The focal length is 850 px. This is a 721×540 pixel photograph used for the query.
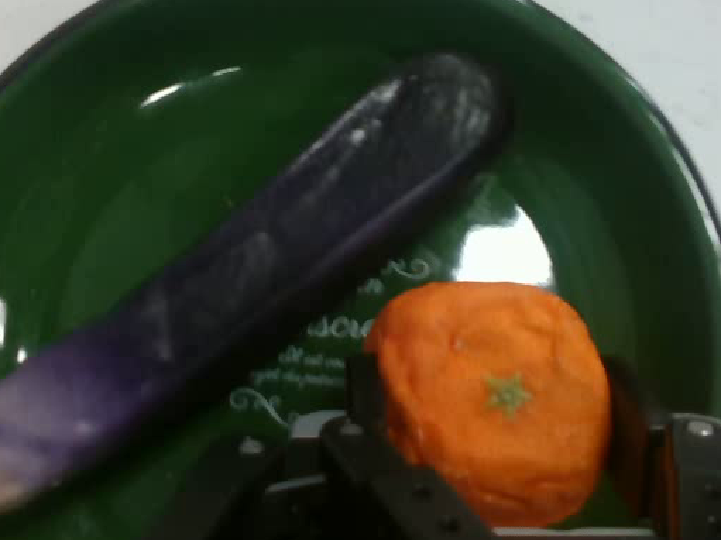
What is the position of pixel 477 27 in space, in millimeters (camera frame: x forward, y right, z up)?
(249, 34, 71)

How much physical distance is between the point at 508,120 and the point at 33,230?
0.140 metres

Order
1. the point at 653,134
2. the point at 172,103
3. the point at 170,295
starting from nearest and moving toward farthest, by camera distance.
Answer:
1. the point at 170,295
2. the point at 653,134
3. the point at 172,103

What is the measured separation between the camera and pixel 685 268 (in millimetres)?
233

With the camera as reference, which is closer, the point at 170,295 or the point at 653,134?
the point at 170,295

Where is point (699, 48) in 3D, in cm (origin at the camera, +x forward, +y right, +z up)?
(28.0, 11.0, 7.2)

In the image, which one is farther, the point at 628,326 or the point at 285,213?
the point at 628,326

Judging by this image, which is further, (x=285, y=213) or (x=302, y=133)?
(x=302, y=133)

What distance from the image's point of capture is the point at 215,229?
22.5cm

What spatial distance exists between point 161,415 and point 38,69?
0.102m

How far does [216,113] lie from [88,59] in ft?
0.134

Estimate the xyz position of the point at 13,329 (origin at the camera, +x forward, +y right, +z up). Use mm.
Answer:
(241, -98, -17)

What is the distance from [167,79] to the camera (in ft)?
0.854

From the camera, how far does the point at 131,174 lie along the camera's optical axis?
25.8 cm

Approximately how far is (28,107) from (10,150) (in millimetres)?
13

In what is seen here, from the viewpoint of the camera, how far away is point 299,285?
0.729 ft

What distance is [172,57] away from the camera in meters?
0.257

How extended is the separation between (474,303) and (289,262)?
0.057 meters

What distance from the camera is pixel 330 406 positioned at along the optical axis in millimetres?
243

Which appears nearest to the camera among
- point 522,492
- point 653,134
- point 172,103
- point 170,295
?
point 522,492

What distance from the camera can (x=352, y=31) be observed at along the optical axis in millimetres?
259

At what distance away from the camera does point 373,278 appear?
0.254m

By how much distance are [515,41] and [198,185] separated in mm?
104
